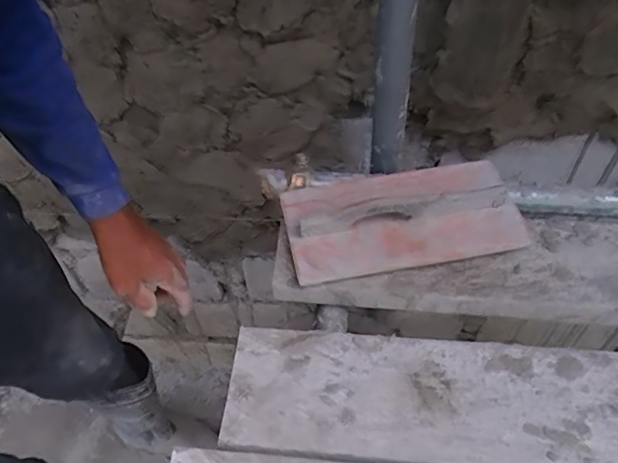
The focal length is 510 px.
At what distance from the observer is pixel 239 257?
1227 millimetres

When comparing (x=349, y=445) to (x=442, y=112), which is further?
(x=442, y=112)

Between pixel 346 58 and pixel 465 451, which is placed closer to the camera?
pixel 465 451

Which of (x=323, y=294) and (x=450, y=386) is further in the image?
(x=323, y=294)

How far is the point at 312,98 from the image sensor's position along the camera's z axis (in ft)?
2.873

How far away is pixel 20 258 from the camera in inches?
22.61

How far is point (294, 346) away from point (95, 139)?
327 mm

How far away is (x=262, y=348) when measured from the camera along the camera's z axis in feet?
2.042

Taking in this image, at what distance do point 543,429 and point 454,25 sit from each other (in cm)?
51.8

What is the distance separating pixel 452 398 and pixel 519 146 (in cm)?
51.5

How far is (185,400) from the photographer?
1138mm

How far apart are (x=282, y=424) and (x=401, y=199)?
0.315 metres

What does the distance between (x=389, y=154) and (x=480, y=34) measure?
19.4 cm

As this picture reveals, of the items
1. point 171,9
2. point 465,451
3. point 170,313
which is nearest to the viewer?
point 465,451

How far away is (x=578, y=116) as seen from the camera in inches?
34.57

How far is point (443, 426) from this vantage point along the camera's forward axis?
21.95 inches

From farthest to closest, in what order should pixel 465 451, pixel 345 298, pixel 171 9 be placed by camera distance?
1. pixel 171 9
2. pixel 345 298
3. pixel 465 451

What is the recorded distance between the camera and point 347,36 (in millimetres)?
787

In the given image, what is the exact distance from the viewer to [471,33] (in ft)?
2.221

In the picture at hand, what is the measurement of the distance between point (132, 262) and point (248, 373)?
19.3cm

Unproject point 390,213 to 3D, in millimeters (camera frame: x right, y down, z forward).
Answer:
(110, -24, 693)

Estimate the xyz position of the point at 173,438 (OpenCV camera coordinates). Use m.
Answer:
(-0.282, 0.431, 1.054)

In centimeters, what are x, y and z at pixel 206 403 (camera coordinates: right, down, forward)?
(-23.0, 38.6, 114.0)
